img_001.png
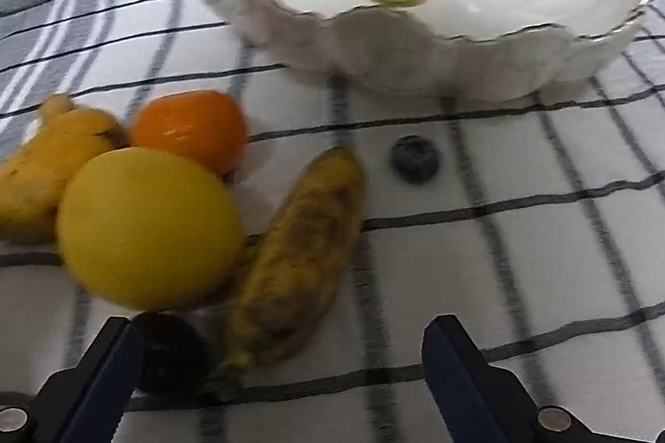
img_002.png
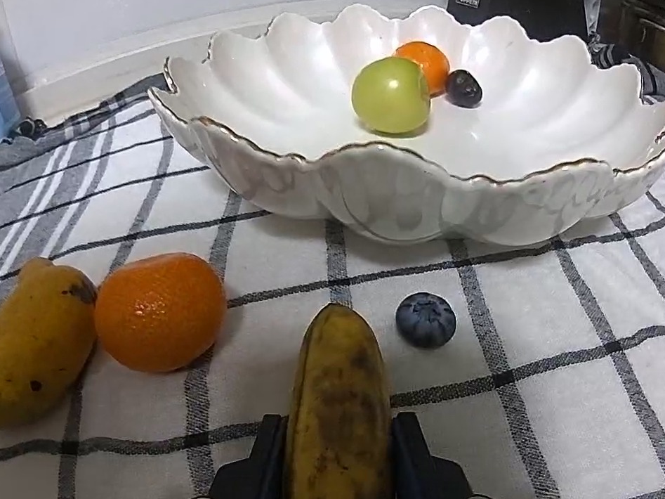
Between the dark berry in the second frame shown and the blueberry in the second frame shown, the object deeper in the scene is the dark berry.
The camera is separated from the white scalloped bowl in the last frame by 12 cm.
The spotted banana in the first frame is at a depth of 15 cm.
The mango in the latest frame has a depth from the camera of 12 cm.
